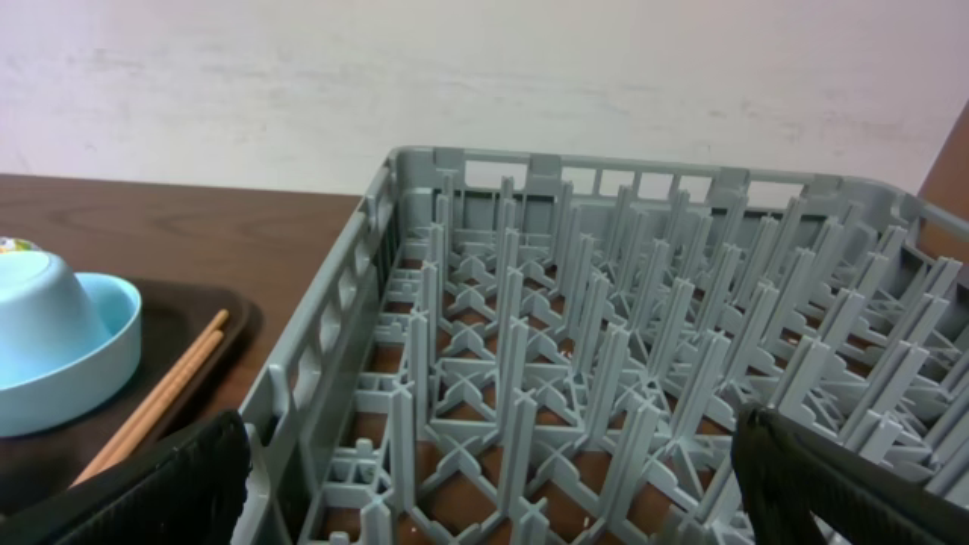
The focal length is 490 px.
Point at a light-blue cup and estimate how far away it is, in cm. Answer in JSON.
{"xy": [55, 341], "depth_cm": 27.3}
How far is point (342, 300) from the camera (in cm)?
30.6
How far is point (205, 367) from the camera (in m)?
0.334
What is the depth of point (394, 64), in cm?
53.2
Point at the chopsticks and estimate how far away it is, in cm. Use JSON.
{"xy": [159, 401], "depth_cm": 29.9}
